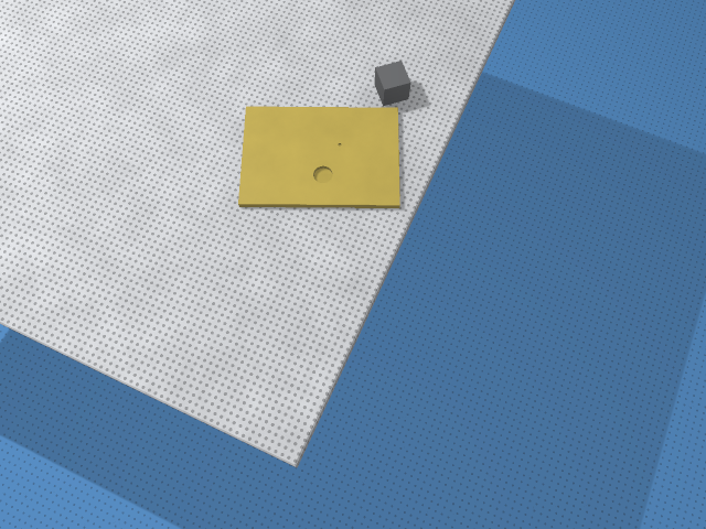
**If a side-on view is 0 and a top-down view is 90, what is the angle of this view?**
69°

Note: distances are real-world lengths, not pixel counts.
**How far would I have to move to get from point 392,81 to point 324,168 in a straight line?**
155 mm

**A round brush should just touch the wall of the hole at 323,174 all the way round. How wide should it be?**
26 mm

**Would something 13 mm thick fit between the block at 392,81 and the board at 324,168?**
No

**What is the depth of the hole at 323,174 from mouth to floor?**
6 mm

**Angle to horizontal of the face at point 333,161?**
1°

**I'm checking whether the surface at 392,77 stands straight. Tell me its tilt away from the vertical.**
90°

